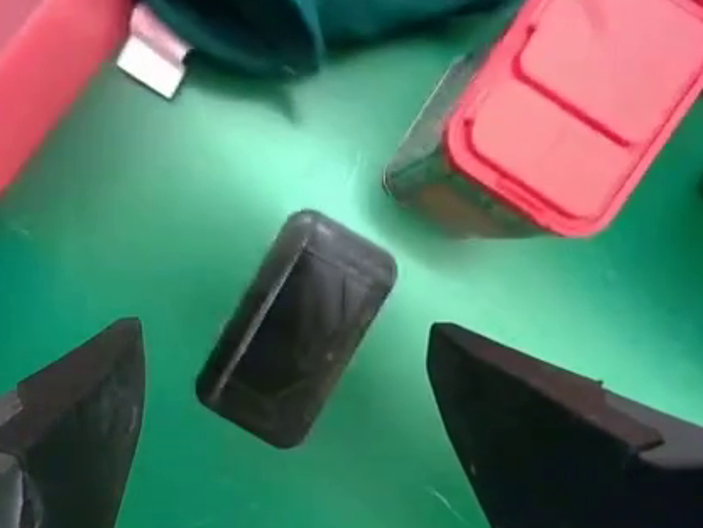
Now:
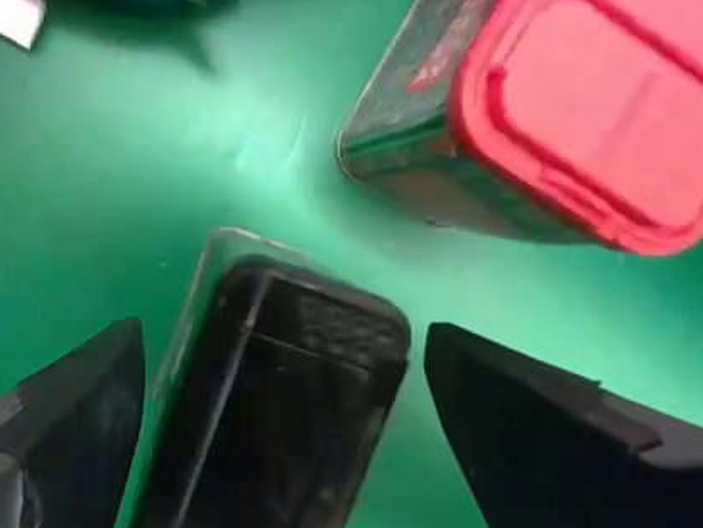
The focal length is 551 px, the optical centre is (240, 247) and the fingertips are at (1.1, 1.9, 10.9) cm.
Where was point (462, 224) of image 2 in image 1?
[467, 229]
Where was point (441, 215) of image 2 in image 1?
[454, 223]
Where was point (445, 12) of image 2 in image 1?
[462, 82]
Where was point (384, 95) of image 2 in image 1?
[416, 138]
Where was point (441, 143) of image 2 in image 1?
[441, 164]
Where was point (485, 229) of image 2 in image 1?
[483, 232]
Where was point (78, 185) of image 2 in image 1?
[195, 196]
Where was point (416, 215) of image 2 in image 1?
[440, 226]
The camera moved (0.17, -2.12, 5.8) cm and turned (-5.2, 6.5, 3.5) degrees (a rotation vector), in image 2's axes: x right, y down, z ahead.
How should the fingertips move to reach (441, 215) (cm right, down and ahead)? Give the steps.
Same point in image 1: (454, 223)
Lens distortion: small
Corrected for the turn = (454, 223) rotated by (5.2, -6.5, -3.5) degrees = (383, 163)
Disparity in x = 383 - 441 = -58 px
Pixels from centre = 383 - 240 = 143 px
Depth = (focal length · move right - pixels from centre · move ahead) / disparity = (551 · 0.17 - 143 · 5.8) / (-58) = (93.67 - 829.4) / (-58) = -735.73 / (-58) = 12.7 cm
Right of the camera = (x - centre x) · depth / focal length = (441 - 240) · 12.7 / 551 = 4.6 cm
Down from the camera = (y - centre y) · depth / focal length = (215 - 247) · 12.7 / 551 = -0.7 cm
From the fingertips = (right, down, depth) - fingertips = (4.6, -0.7, 12.7) - (1.1, 1.9, 10.9) = (3.5, -2.6, 1.8) cm
Between the fingers? no
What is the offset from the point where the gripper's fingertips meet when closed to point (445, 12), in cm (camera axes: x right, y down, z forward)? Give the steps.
Same point in image 1: (462, 82)
Lens distortion: small
Corrected for the turn = (462, 82) rotated by (5.2, -6.5, -3.5) degrees = (386, 22)
Disparity in x = 386 - 445 = -59 px
Pixels from centre = 386 - 240 = 146 px
Depth = (focal length · move right - pixels from centre · move ahead) / disparity = (551 · 0.17 - 146 · 5.8) / (-59) = (93.67 - 846.8) / (-59) = -753.13 / (-59) = 12.8 cm
Right of the camera = (x - centre x) · depth / focal length = (445 - 240) · 12.8 / 551 = 4.8 cm
Down from the camera = (y - centre y) · depth / focal length = (12 - 247) · 12.8 / 551 = -5.5 cm
From the fingertips = (right, down, depth) - fingertips = (4.8, -5.5, 12.8) - (1.1, 1.9, 10.9) = (3.7, -7.4, 1.9) cm
Between the fingers? no
